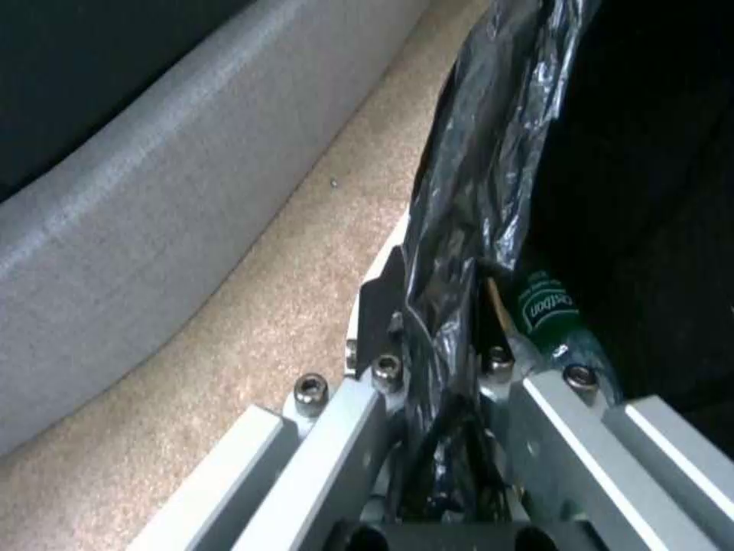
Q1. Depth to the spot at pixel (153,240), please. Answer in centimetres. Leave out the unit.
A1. 35.6

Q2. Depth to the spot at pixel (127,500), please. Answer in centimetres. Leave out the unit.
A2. 36.1

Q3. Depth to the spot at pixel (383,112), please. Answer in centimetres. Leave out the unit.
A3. 53.6

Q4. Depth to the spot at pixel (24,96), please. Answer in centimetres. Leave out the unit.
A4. 26.3

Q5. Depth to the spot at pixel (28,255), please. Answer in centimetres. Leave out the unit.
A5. 28.8

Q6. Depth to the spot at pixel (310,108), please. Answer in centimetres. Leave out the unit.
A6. 45.7

